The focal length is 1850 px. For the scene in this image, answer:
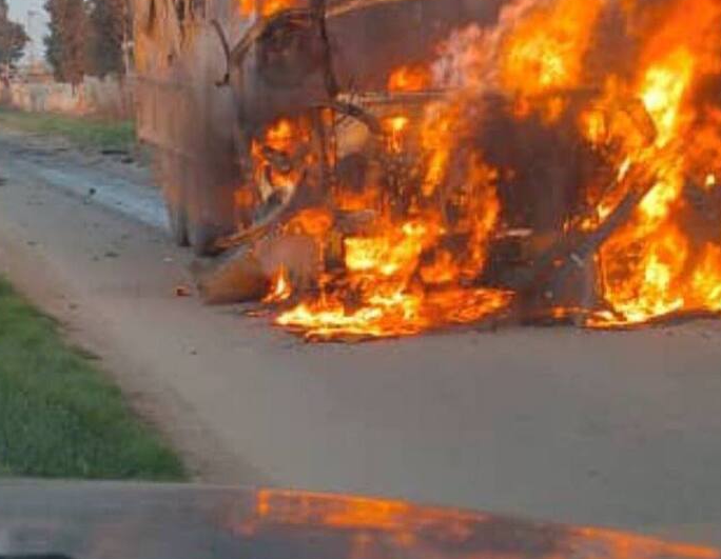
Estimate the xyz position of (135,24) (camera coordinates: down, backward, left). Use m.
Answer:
(-2.77, -20.04, 2.44)

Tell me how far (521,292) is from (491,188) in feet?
2.60

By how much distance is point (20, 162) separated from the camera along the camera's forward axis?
38625 millimetres

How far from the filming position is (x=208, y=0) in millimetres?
16014

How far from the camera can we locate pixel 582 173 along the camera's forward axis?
1343 centimetres

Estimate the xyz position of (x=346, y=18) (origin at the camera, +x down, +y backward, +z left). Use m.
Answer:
(-2.03, -14.30, 0.11)

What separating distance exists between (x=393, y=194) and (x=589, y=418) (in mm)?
4347

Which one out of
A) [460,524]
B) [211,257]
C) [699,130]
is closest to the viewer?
[460,524]

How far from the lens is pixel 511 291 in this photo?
520 inches

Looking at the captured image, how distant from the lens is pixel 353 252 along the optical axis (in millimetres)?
13311

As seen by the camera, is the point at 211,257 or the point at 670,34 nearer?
the point at 670,34

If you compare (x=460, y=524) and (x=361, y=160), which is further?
(x=361, y=160)

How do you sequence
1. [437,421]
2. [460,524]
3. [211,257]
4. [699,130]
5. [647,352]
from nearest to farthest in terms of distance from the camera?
[460,524]
[437,421]
[647,352]
[699,130]
[211,257]

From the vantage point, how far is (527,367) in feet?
36.0

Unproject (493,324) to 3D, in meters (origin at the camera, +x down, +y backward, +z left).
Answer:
(0.31, -12.68, -0.92)

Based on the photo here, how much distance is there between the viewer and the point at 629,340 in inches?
473

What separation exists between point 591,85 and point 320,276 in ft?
7.82

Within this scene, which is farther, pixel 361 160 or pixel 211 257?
pixel 211 257

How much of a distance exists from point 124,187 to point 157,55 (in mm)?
10473

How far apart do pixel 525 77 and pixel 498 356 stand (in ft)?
8.61

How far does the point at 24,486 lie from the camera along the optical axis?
13.4 ft

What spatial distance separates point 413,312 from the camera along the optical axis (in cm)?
1296

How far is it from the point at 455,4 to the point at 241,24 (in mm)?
1724
